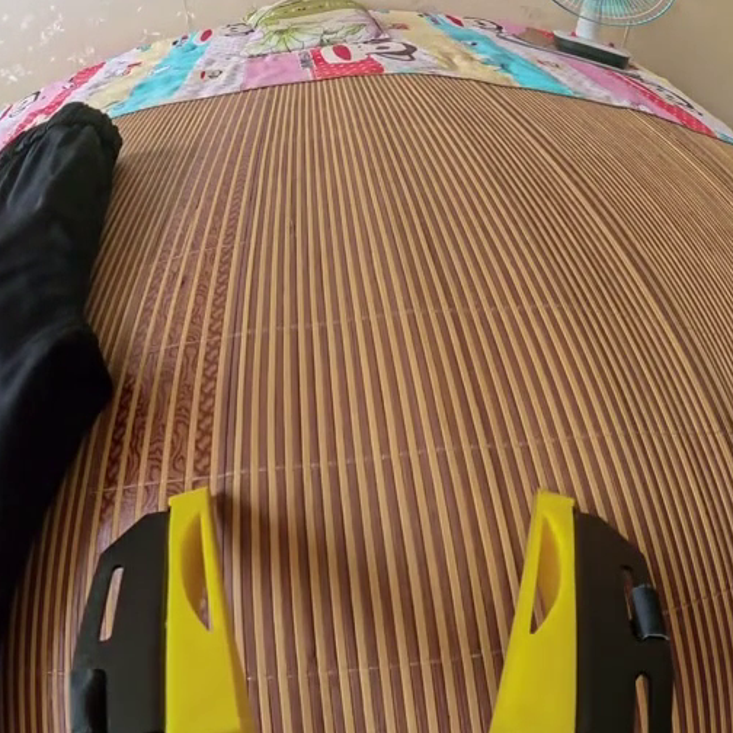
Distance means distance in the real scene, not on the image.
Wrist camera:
1. How far are point (x=546, y=224) and point (x=377, y=355) from each other?
They're about 20.0 cm apart.
2. What distance separates point (x=354, y=399) from the camera?
Approximately 21.5 cm.
3. From the camera, how far is point (x=377, y=355)?
Around 23.3 cm.
4. depth of point (x=271, y=256)
Point (x=271, y=256) sits about 29.3 cm away.
5. For point (x=624, y=505) and point (x=546, y=224), which is farther from the camera?
I'd go with point (x=546, y=224).
6. What's the camera depth reading for point (x=533, y=473)?
It's 18.7 cm away.
7. So how far away from us is point (x=57, y=521) in this picture?
Depth: 17.5 cm.
